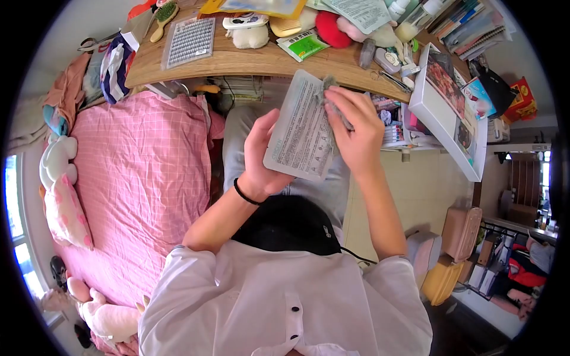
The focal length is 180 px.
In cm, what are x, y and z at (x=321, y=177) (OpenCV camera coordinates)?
(5.6, -0.2, 28.2)

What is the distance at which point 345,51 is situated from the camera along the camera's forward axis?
0.27 meters

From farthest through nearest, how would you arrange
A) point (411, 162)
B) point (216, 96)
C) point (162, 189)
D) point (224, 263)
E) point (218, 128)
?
point (411, 162) → point (216, 96) → point (218, 128) → point (162, 189) → point (224, 263)

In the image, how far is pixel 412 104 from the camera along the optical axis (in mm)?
273

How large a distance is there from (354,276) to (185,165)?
0.51 metres

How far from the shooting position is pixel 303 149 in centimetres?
25.9

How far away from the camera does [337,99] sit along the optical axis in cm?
22.8

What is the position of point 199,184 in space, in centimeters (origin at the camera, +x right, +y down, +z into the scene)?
(-27.2, 1.7, 53.3)

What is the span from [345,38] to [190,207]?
61.2cm

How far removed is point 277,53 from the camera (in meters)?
0.27

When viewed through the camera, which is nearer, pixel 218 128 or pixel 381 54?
pixel 381 54

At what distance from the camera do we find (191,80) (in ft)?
1.70

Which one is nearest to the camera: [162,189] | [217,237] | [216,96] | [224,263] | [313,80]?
[313,80]

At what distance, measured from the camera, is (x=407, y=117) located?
437mm

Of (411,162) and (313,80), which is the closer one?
(313,80)

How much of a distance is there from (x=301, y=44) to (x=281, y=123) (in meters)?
0.17

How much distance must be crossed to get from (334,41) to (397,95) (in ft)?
0.52

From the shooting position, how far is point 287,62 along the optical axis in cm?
26.8

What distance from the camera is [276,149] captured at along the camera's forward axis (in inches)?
9.53

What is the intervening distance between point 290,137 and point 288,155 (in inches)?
0.98

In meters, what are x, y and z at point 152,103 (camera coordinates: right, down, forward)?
(-0.404, -0.227, 0.412)

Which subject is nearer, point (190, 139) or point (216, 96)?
point (190, 139)

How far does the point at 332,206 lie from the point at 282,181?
0.23 meters
